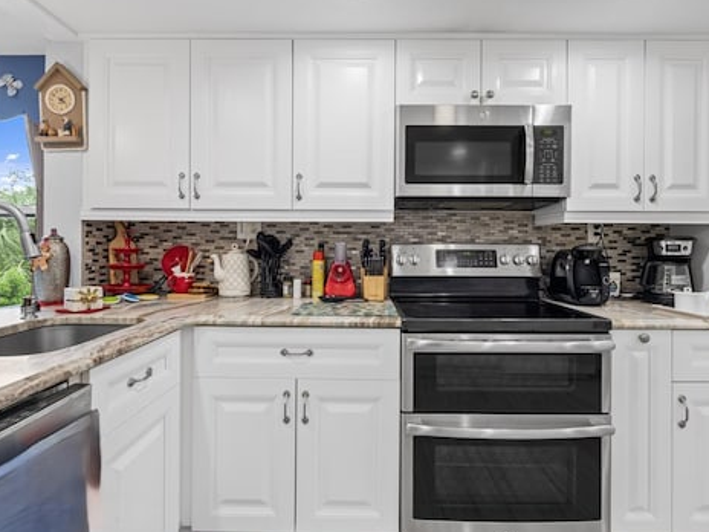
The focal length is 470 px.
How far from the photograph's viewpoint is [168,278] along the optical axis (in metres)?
2.35

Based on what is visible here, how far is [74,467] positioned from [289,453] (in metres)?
0.87

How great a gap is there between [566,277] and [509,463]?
847 mm

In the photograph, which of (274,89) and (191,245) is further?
(191,245)

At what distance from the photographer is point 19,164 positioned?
2652mm

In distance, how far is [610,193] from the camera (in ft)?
6.75

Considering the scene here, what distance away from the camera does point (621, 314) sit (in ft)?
6.11

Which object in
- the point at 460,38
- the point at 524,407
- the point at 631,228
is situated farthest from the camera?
the point at 631,228

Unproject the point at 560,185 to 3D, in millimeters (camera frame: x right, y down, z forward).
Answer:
(896, -351, 2011)

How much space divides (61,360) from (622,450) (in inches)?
74.0

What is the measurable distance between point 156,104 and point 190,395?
1283 millimetres

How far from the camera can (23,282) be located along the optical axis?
8.64ft

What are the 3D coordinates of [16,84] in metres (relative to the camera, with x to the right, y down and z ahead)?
(-1.83, -0.98, 2.50)

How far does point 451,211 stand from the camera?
7.80 ft

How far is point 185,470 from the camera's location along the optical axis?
5.98ft

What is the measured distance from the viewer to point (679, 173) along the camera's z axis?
2.05 m

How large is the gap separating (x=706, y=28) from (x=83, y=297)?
2832 millimetres

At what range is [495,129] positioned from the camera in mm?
2007

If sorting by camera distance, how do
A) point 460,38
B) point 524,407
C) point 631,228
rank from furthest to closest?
point 631,228
point 460,38
point 524,407

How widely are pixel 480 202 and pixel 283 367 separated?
1183mm

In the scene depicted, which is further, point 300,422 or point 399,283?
point 399,283

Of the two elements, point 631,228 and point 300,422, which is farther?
point 631,228

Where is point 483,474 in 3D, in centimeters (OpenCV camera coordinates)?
(47, 75, 173)
